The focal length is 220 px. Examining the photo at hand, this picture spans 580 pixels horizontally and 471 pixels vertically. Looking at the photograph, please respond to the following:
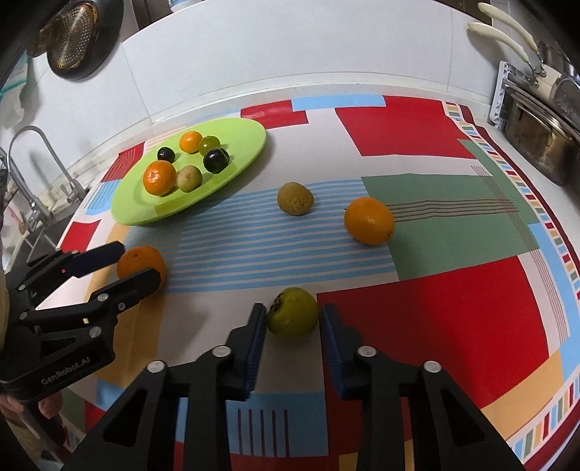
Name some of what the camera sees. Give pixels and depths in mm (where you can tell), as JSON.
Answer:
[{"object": "green plate", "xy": [239, 152], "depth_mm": 228}, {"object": "strainer", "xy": [73, 36]}, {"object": "brown fruit", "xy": [294, 198], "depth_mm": 161}, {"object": "sink faucet", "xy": [40, 213]}, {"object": "smaller orange", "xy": [369, 225], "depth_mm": 136}, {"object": "yellow-green fruit", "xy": [293, 315], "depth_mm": 105}]

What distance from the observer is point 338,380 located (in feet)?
0.237

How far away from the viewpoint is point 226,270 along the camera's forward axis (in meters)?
0.155

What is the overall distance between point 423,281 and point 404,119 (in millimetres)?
270

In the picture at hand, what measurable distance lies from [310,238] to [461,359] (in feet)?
0.442

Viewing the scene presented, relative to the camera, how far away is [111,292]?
9.7 centimetres

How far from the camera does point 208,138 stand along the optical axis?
23.4cm

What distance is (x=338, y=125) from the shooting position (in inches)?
10.55

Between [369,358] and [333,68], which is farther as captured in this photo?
[333,68]

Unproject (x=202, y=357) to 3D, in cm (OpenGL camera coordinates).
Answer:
(-3.4, -4.1, -7.2)

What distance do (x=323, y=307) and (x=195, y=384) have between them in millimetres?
74

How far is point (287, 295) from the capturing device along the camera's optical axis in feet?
0.368

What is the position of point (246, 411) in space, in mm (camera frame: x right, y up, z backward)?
(-26, -89, -98)

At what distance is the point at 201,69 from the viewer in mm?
259

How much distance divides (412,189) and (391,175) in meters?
0.027

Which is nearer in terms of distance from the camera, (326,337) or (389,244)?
(326,337)

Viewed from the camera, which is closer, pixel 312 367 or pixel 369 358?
pixel 369 358

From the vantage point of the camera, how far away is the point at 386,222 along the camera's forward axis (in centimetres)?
13.3
